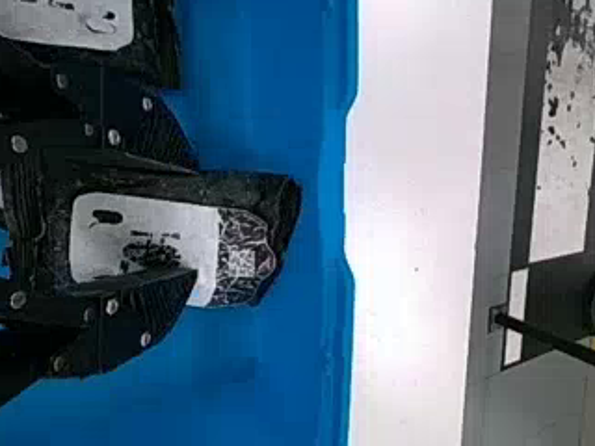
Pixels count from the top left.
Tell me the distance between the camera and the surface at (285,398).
~0.243 m
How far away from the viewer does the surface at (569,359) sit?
~1.857 m
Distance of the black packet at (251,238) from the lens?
~0.198 m
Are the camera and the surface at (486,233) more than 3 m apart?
no
